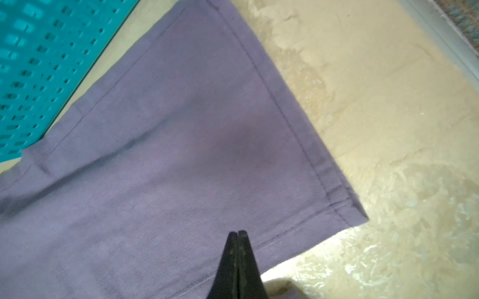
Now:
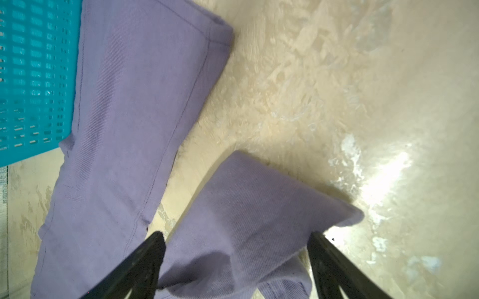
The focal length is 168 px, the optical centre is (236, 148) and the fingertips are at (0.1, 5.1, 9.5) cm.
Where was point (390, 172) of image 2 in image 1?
out of view
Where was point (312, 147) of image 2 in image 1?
out of view
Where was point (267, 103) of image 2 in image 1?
[344, 255]
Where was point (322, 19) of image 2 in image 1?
[427, 212]
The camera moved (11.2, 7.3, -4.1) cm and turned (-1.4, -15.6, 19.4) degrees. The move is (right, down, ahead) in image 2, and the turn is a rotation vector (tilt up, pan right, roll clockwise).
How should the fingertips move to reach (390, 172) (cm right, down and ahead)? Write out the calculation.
Same point in image 1: out of view, so can't triangulate
Estimated depth ≈ 11.7 cm
Right of the camera = (x - centre x) * depth / focal length = (390 - 236) * 11.7 / 168 = 10.7 cm
Down from the camera = (y - centre y) * depth / focal length = (172 - 148) * 11.7 / 168 = 1.7 cm
Offset = (right, down, depth) - fingertips = (10.7, 1.7, 11.7) - (0.1, 5.1, 9.5) = (10.6, -3.4, 2.2) cm
If I closed now, would that point be between the fingertips? no
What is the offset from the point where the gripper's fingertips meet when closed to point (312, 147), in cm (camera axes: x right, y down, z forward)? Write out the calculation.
Same point in image 1: out of view, so can't triangulate
Estimated depth ≈ 13.5 cm
Right of the camera = (x - centre x) * depth / focal length = (312 - 236) * 13.5 / 168 = 6.1 cm
Down from the camera = (y - centre y) * depth / focal length = (147 - 148) * 13.5 / 168 = -0.1 cm
Offset = (right, down, depth) - fingertips = (6.1, -0.1, 13.5) - (0.1, 5.1, 9.5) = (6.0, -5.2, 4.0) cm
If I closed now, would that point be between the fingertips? no
